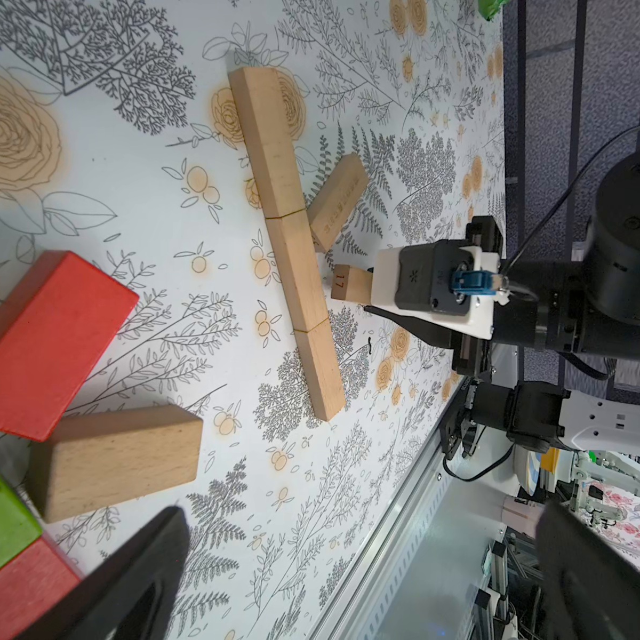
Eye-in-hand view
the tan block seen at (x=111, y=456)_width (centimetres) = 3.6
